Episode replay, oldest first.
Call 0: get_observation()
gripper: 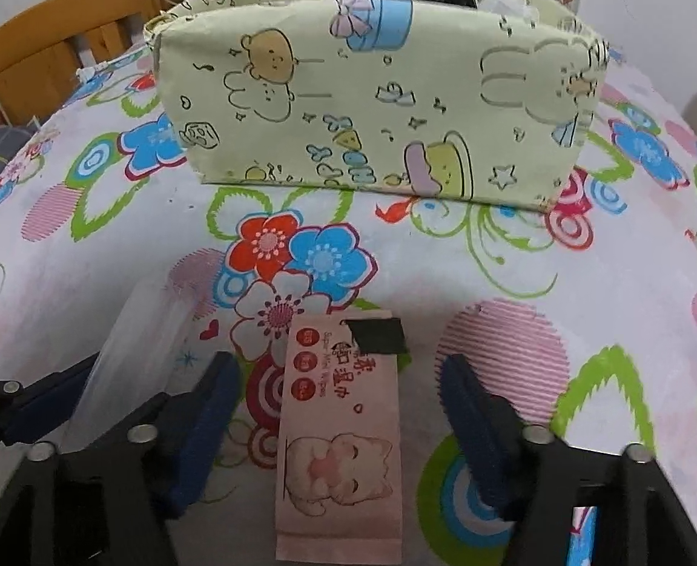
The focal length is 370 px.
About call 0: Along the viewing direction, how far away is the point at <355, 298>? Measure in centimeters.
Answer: 15.2 centimetres.
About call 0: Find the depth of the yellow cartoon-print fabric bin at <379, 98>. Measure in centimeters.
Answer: 13.3 centimetres.
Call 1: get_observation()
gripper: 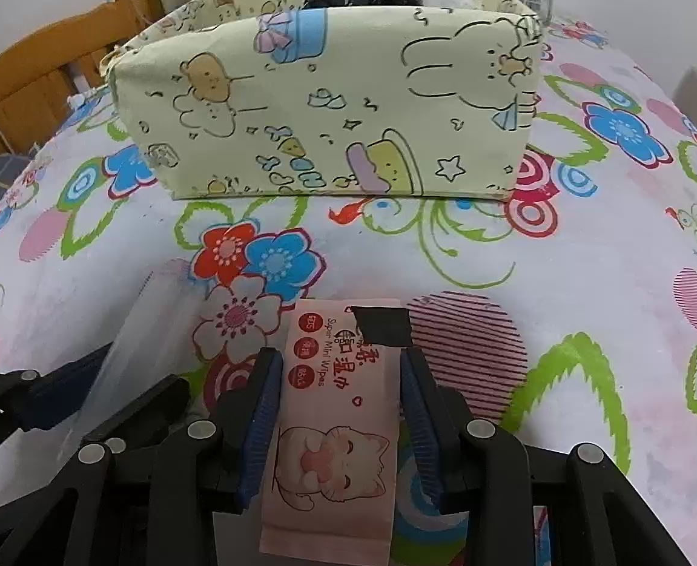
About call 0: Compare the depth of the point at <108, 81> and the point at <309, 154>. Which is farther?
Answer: The point at <108, 81>.
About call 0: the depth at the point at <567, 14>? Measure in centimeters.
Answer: 11.9 centimetres.
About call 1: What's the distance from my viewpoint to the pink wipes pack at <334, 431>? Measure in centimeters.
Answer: 10.8 centimetres.
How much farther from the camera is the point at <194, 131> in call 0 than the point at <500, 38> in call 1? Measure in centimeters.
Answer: 5.1 centimetres.
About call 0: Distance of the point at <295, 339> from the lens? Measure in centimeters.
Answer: 13.7 centimetres.
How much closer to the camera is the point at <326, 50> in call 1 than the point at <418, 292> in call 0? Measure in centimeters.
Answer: 3.5 centimetres.
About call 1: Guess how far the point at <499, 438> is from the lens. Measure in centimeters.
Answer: 7.5 centimetres.
